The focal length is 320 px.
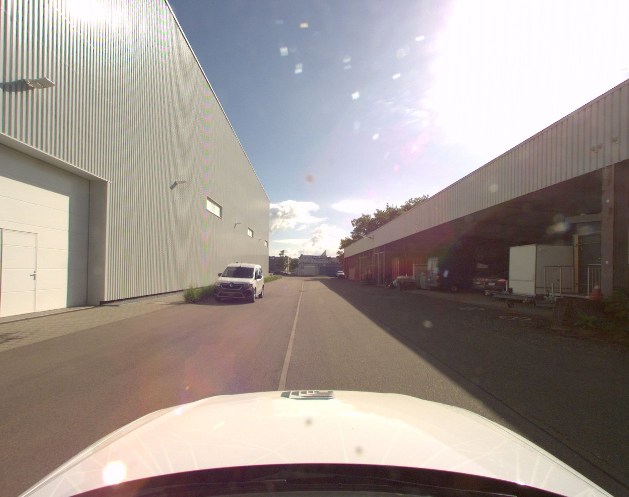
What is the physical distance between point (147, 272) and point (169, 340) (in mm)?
8945

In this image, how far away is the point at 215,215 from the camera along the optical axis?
81.5 ft

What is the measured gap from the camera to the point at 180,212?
17.9 metres

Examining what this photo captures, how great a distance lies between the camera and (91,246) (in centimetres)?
1115

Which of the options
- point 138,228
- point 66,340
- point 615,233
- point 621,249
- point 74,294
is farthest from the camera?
point 138,228

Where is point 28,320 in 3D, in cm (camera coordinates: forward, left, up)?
(775, 725, -179)

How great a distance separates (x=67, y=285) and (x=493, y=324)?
42.3 feet

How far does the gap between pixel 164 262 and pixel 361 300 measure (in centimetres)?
1002

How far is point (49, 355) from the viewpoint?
4963 millimetres

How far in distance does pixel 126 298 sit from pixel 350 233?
2181 inches

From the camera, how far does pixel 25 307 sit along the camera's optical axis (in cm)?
855

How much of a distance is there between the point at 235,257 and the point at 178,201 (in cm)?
1476

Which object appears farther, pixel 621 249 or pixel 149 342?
pixel 621 249

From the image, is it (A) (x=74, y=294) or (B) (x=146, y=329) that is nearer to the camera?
(B) (x=146, y=329)

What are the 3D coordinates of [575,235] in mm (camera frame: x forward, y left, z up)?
(11334, -8847, 400)

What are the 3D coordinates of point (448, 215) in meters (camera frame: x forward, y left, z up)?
(16.54, -6.70, 1.61)

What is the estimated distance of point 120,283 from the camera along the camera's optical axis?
475 inches

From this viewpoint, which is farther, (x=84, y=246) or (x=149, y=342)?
(x=84, y=246)

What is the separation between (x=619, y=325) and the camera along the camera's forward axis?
23.7 feet

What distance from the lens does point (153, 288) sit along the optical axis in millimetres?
14694

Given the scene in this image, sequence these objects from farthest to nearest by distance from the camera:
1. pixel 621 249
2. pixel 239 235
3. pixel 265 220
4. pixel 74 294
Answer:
pixel 265 220 > pixel 239 235 > pixel 74 294 > pixel 621 249

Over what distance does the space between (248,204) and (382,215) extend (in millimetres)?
39211

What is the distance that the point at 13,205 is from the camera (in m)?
8.31
